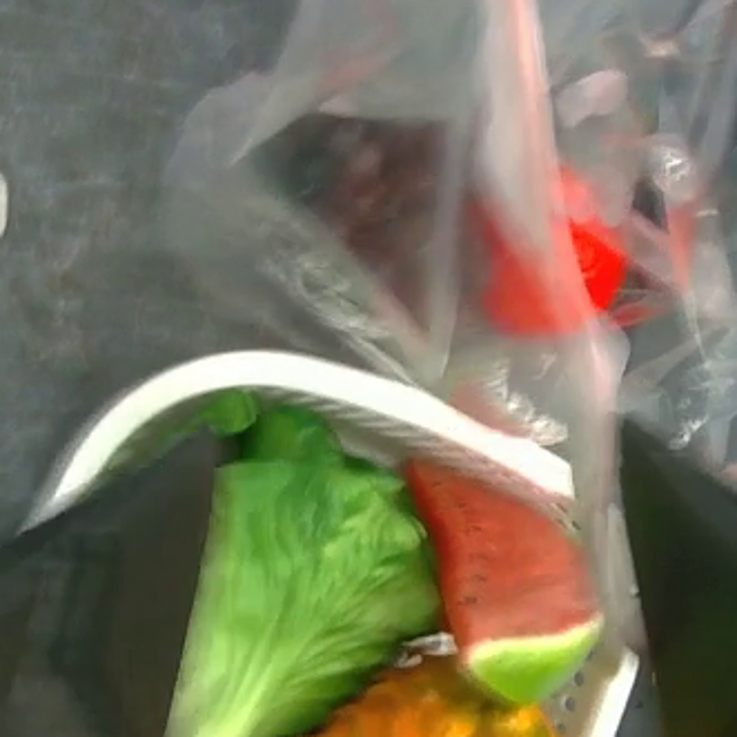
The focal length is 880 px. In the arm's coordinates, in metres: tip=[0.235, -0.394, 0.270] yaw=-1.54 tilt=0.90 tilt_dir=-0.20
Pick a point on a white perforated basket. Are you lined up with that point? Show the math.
White perforated basket: at (257, 370)
Spot straight below the gripper: (285, 377)
Gap right in the picture ~ -0.010 m
Gap up in the picture ~ 0.002 m
Picture right, in the arm's axes = (cos(yaw), sin(yaw)) = (cos(-1.54), sin(-1.54)) = (0.031, -1.000)
Picture up, in the arm's axes = (-sin(yaw), cos(yaw)) = (1.000, 0.031)
Move = gap right * picture right + gap up * picture up = -0.010 * (0.031, -1.000) + 0.002 * (1.000, 0.031) = (0.002, 0.010) m
New position = tip + move = (0.235, -0.394) + (0.002, 0.010) = (0.237, -0.384) m
Distance to move = sqrt(0.002**2 + 0.010**2) = 0.010 m
Lined up (within 0.02 m)? 0.010 < 0.02, so yes
